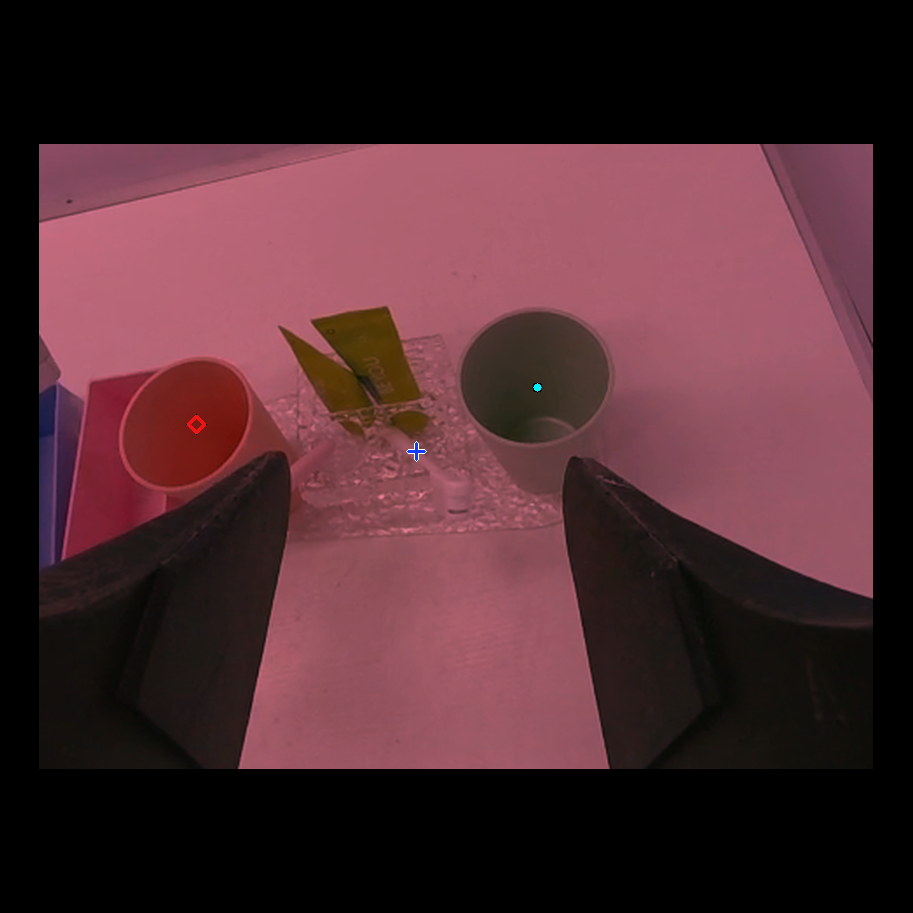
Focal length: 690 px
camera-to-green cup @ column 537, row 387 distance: 469 millimeters.
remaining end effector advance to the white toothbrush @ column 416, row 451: 211 millimeters.
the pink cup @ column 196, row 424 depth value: 470 millimeters.
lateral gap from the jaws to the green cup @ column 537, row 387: Right 71 millimeters.
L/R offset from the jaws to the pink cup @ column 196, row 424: Left 161 millimeters.
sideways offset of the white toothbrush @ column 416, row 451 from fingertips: Left 12 millimeters.
